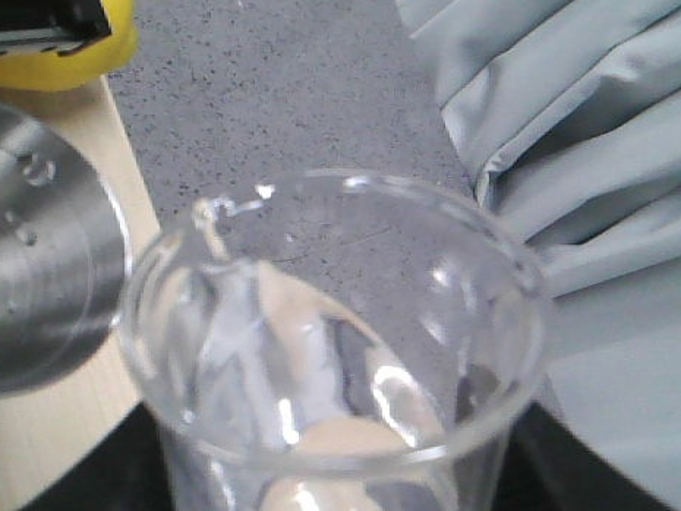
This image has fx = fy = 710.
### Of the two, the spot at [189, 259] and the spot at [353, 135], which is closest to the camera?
The spot at [189, 259].

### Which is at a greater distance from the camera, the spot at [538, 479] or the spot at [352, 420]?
The spot at [352, 420].

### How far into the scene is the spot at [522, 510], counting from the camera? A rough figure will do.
9 cm.

